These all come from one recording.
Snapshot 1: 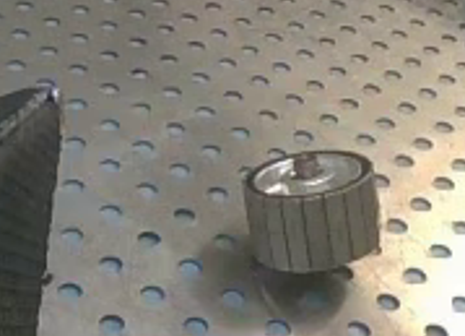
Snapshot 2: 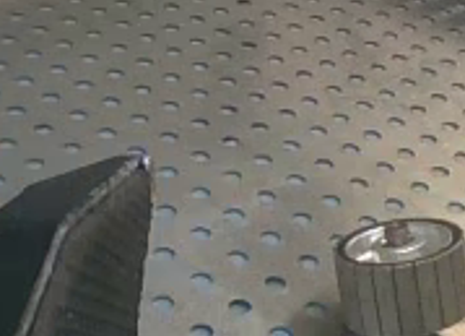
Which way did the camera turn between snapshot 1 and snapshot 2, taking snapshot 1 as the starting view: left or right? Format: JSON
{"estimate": "left"}
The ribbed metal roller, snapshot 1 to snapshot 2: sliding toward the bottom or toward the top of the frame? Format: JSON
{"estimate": "toward the bottom"}
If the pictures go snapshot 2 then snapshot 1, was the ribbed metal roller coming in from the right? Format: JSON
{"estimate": "yes"}
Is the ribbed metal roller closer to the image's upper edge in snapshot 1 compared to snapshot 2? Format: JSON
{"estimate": "yes"}
